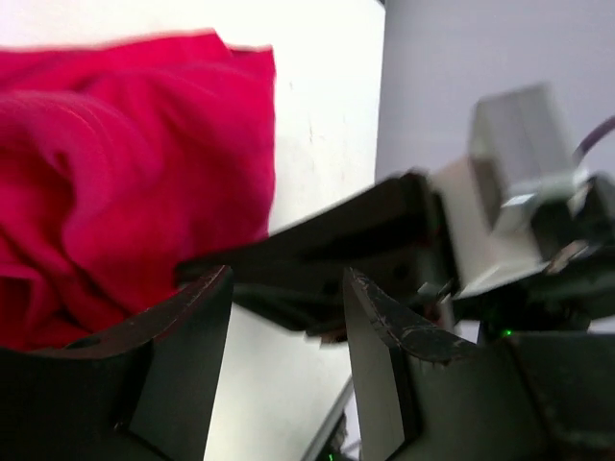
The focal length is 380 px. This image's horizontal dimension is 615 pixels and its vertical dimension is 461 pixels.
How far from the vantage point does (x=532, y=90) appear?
0.129 metres

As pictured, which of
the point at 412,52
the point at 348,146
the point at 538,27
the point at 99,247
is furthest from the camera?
the point at 412,52

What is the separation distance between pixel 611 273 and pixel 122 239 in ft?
0.765

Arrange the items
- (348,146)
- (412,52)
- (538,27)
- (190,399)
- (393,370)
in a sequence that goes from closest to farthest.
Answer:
(393,370) → (190,399) → (348,146) → (538,27) → (412,52)

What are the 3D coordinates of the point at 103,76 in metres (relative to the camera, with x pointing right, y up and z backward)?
(-0.092, 0.074, -0.174)

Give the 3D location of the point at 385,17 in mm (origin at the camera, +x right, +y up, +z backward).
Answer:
(155, 392, -677)

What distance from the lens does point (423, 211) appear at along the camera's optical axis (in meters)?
0.164

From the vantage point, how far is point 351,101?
0.527 m

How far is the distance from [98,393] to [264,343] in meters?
0.359

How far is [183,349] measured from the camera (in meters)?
0.091

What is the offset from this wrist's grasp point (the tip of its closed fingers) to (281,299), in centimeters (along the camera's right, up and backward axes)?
(-0.5, -1.6, -4.3)

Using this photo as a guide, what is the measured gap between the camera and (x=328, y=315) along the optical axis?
0.195 meters

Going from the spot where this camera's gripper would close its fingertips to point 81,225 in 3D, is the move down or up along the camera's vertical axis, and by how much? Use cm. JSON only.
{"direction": "up", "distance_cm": 2.0}

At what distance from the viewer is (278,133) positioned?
0.362 meters

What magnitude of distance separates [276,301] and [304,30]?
0.304m

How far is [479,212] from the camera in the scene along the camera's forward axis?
0.155 meters

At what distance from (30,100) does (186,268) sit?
0.311 feet

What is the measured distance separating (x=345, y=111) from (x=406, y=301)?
0.406 metres

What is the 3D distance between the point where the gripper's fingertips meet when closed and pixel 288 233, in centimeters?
4.0

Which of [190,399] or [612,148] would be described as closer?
[190,399]

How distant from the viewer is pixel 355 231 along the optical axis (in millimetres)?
174

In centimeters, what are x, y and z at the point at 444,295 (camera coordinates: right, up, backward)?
(6.2, -2.6, -16.1)

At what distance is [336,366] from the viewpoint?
656 millimetres

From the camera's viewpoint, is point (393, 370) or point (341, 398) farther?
point (341, 398)

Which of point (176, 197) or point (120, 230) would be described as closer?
point (120, 230)

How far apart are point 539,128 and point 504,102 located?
0.015 m

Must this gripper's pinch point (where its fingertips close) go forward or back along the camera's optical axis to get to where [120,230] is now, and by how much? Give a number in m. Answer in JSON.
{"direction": "forward", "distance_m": 0.026}
